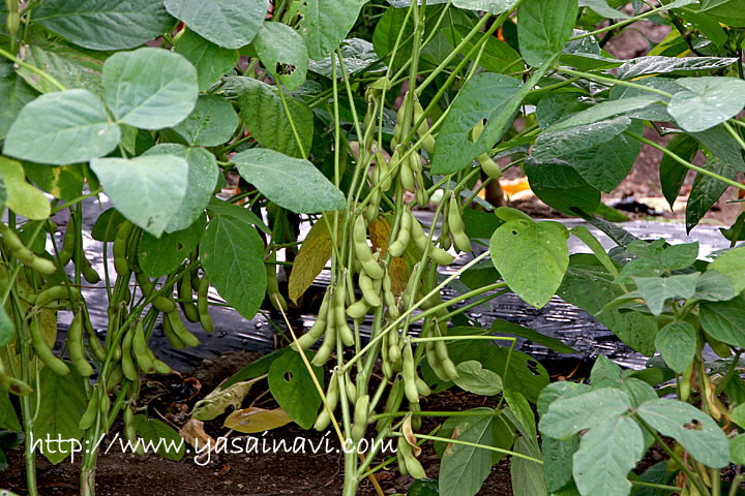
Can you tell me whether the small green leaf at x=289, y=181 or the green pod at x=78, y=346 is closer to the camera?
The small green leaf
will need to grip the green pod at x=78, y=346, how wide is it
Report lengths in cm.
1.2 cm
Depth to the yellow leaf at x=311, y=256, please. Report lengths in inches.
39.3 in
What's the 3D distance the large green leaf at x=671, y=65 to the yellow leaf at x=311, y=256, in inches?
13.5 in
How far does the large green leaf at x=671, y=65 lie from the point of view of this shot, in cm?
89.4 cm
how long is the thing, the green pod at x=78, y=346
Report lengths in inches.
2.1 in
